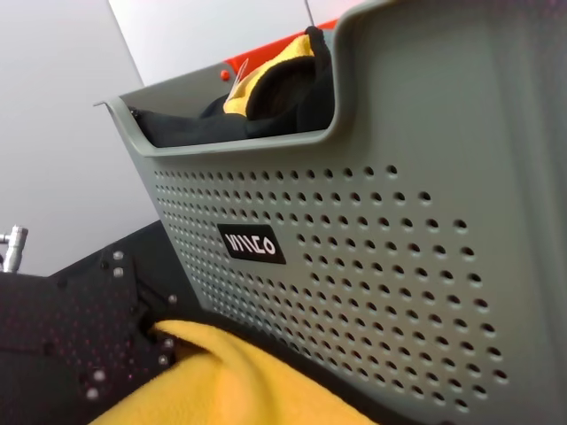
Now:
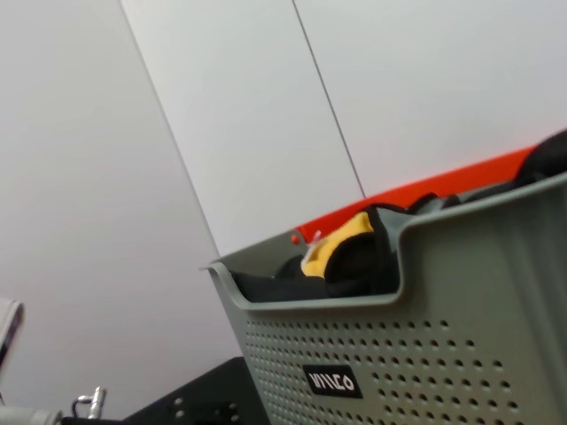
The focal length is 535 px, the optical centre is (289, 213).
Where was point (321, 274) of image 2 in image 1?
[242, 111]
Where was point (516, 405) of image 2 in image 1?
[479, 279]
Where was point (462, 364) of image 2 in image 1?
[411, 224]
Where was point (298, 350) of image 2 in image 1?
[211, 206]
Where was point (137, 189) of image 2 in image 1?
[44, 16]
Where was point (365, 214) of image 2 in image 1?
[306, 37]
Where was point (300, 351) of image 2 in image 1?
[214, 208]
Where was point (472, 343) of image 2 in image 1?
[428, 197]
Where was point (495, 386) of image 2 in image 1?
[454, 253]
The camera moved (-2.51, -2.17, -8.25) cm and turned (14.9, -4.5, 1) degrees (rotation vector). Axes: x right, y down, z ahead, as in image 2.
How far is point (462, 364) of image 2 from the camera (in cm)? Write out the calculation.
Match in image 1: (411, 224)
Lens distortion: small
With the camera's turn undone = (411, 224) rotated by (-14.9, 4.5, -1) degrees = (464, 366)
Disparity in x = 464 - 462 = 2 px, too small to triangulate
Estimated depth ≈ 26.5 cm
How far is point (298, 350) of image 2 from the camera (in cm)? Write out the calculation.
Match in image 1: (211, 206)
Lens distortion: small
With the camera's turn undone = (211, 206) rotated by (-14.9, 4.5, -1) degrees = (253, 348)
Disparity in x = 253 - 298 = -45 px
Pixels from centre = 253 - 289 = -36 px
Depth = (focal length * move right - pixels from centre * move ahead) / disparity = (535 * (-2.51) - (-36) * (-8.25)) / (-45) = (-1342.85 - 297) / (-45) = -1639.85 / (-45) = 36.4 cm
